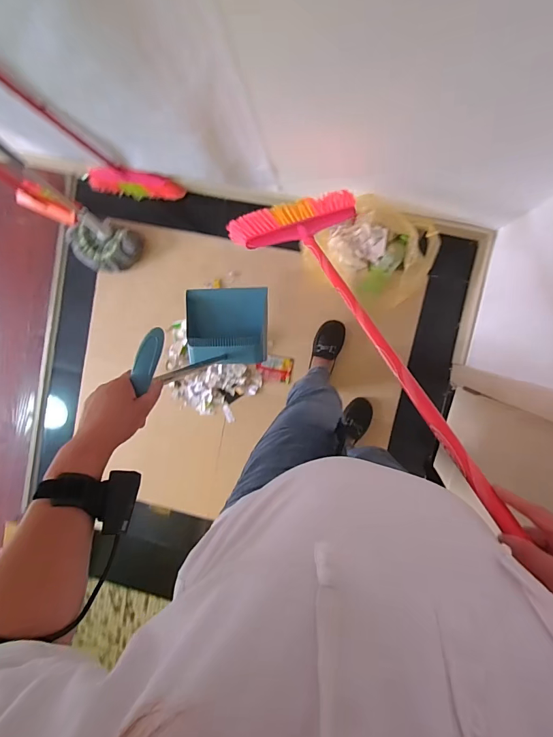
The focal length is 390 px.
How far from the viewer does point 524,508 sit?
44.5 centimetres

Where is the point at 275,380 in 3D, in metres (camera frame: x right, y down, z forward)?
(-0.004, 0.043, 1.422)

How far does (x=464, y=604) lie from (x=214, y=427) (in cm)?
130.0

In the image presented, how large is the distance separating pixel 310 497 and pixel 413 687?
0.19 m

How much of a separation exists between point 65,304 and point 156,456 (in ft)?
2.22

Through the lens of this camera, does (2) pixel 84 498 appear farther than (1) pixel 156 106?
No

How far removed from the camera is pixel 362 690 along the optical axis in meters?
0.17

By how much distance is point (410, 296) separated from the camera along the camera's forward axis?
4.065 ft

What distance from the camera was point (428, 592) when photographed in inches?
9.14

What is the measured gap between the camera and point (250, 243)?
0.93 metres

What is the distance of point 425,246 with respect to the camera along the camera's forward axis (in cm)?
122.3

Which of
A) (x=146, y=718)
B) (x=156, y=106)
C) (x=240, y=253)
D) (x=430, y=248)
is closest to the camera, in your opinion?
(x=146, y=718)

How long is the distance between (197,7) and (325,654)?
762mm

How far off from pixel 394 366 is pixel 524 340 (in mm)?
556

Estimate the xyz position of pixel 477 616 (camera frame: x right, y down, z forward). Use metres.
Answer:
(0.111, 0.137, 0.217)

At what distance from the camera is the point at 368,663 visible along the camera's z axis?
18.1 cm

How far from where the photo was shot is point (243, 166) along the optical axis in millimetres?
1086

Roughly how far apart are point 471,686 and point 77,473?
0.41m

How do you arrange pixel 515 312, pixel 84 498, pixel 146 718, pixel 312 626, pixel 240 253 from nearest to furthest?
1. pixel 146 718
2. pixel 312 626
3. pixel 84 498
4. pixel 515 312
5. pixel 240 253

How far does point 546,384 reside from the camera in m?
0.87

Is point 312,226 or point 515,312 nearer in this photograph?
point 312,226

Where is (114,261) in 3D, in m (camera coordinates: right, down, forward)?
(-0.582, -0.386, 1.410)

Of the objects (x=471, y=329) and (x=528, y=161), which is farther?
(x=471, y=329)
